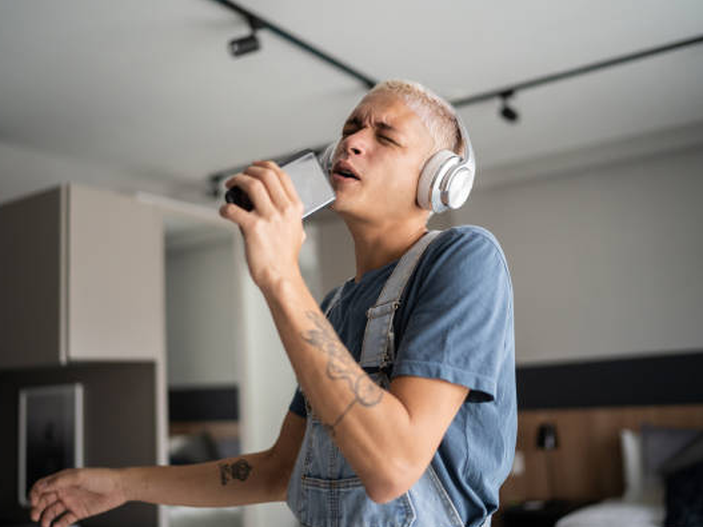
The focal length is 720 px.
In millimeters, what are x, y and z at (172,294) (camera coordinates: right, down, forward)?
(-884, 152, 3527)

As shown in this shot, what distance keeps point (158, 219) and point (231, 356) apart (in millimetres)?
860

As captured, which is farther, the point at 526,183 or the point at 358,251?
the point at 526,183

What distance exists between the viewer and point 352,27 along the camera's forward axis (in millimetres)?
3031

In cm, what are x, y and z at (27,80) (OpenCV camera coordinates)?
(-154, -87, 336)

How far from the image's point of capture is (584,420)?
4974 millimetres

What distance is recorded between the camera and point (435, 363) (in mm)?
807

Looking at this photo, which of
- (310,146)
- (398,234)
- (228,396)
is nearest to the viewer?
(398,234)

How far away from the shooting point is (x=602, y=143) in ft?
16.3

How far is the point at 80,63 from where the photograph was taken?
321cm

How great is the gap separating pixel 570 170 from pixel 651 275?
36.8 inches

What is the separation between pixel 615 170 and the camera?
507 centimetres

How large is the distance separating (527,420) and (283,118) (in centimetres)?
282

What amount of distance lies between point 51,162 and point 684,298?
4162 mm

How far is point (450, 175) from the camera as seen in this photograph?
3.63 feet

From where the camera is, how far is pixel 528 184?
5410mm

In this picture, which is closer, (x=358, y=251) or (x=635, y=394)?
(x=358, y=251)

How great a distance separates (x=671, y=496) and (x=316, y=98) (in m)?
2.82

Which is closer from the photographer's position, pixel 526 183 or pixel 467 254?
pixel 467 254

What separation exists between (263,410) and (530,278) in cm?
246

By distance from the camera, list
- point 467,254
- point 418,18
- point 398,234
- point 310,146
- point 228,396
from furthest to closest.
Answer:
point 310,146 → point 228,396 → point 418,18 → point 398,234 → point 467,254

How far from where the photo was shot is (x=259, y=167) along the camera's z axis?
0.83m

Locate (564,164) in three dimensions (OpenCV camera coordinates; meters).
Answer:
(1.52, -0.70, 5.15)
